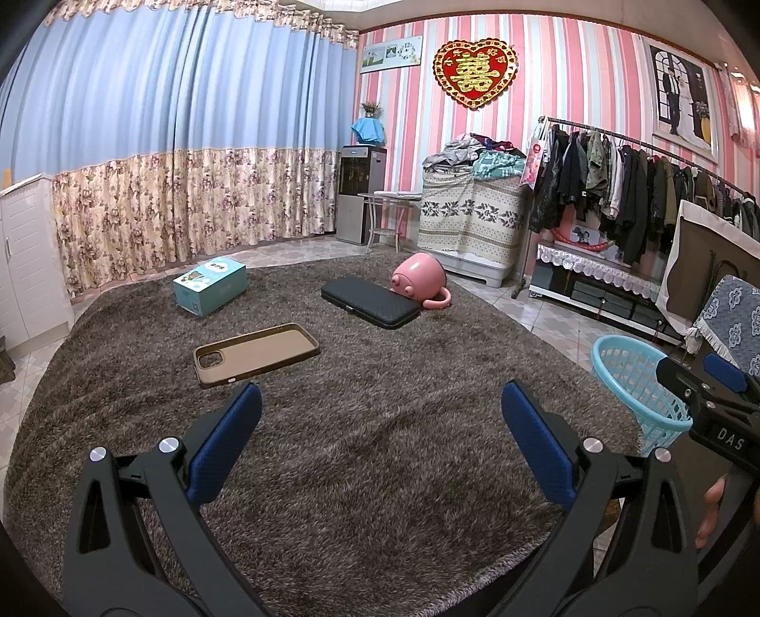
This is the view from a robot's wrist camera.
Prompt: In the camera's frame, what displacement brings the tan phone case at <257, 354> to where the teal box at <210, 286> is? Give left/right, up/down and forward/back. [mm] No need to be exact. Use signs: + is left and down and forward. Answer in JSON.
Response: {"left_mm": 103, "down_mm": -86, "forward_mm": 56}

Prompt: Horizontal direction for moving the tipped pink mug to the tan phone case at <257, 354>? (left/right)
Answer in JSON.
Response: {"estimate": "left"}

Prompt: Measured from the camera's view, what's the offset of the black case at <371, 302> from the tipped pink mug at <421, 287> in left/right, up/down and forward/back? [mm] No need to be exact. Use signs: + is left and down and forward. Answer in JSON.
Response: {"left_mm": 78, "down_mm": 22, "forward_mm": -12}

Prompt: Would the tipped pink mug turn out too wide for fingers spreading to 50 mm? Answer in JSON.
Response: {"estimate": true}

